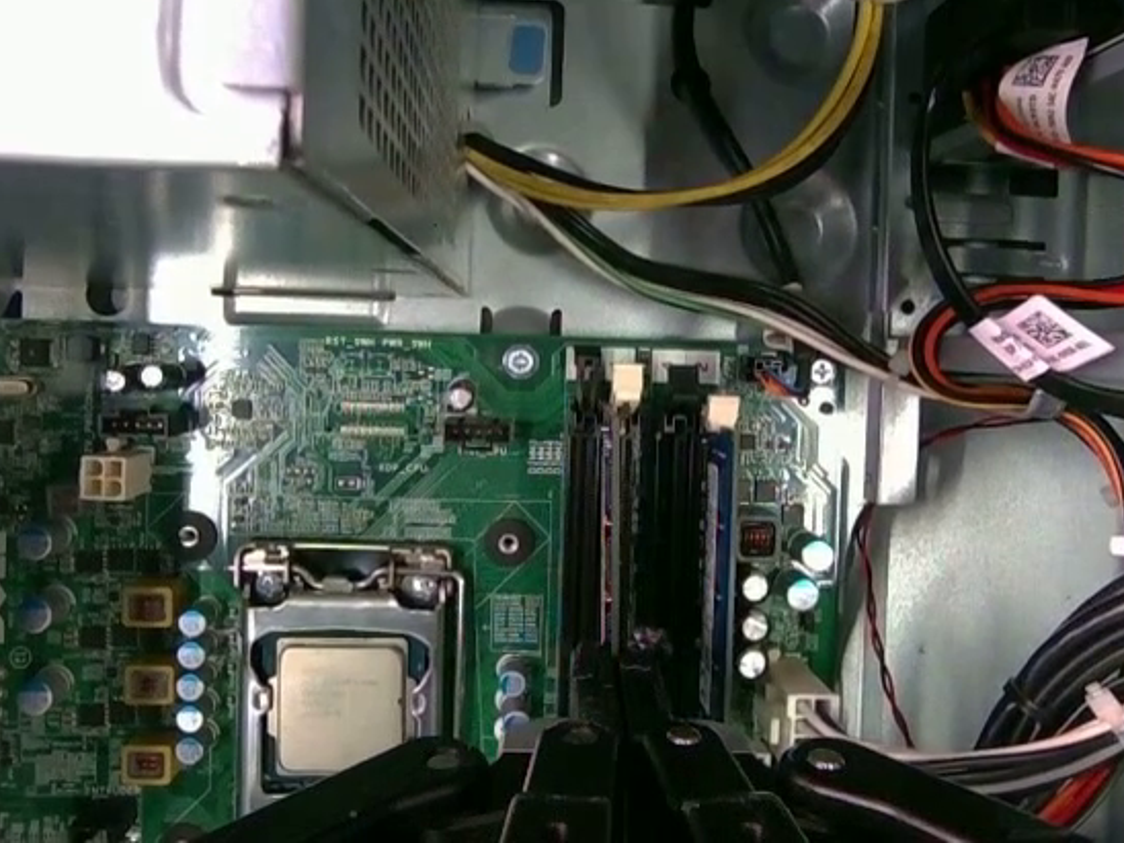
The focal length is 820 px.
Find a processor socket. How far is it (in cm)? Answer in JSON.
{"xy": [337, 698], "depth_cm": 18.8}
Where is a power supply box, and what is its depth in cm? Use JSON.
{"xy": [177, 3], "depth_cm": 5.0}
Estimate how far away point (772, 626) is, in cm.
19.0
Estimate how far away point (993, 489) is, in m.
0.218
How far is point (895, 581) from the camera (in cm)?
21.6
